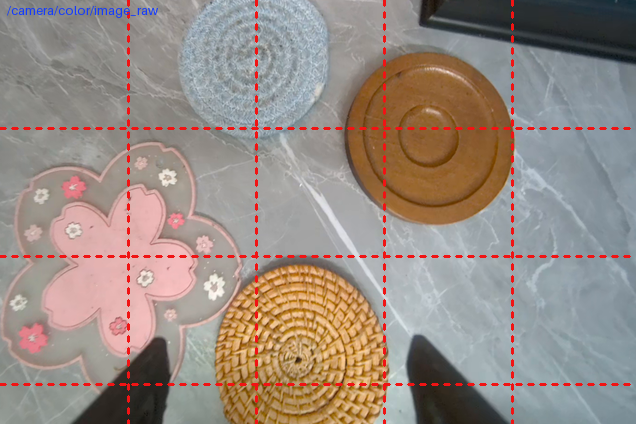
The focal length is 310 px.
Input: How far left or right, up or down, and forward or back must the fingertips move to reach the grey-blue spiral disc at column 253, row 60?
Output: Left 22mm; up 57mm; forward 172mm.
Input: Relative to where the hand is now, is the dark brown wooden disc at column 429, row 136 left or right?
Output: Right.
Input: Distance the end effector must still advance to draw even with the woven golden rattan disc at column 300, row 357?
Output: 67mm.
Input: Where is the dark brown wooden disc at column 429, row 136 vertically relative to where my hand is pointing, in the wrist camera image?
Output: Up 15mm.
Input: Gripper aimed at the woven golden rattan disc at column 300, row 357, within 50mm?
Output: No.
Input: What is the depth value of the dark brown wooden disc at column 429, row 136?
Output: 214mm.
